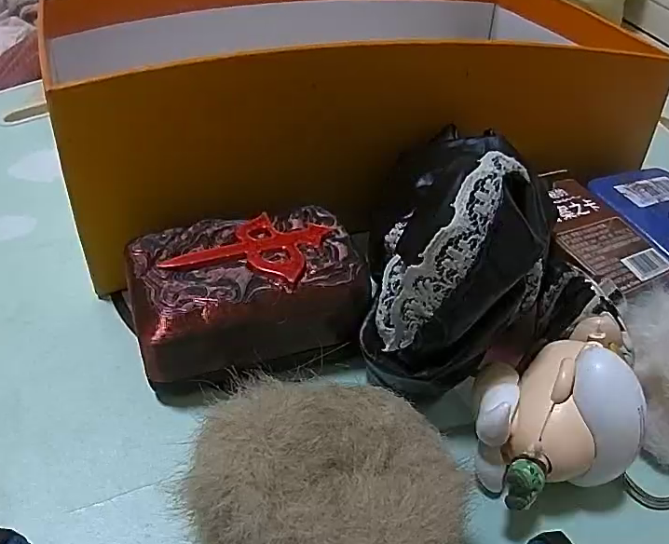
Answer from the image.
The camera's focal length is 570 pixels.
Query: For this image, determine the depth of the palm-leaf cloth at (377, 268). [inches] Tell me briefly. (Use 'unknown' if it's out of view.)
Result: unknown
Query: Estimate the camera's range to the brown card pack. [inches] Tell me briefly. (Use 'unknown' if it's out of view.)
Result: It's about 7.2 inches away.
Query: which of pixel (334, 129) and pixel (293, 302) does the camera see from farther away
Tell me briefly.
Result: Pixel (334, 129) is deeper.
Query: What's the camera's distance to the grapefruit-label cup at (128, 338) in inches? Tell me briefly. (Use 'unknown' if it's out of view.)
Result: unknown
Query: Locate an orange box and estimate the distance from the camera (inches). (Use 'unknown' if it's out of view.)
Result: (360, 122), 6.7 inches
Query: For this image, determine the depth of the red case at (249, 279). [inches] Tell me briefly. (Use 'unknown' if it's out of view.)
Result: 5.8 inches or so.
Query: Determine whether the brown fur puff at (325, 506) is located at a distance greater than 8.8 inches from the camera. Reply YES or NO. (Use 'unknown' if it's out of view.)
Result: NO
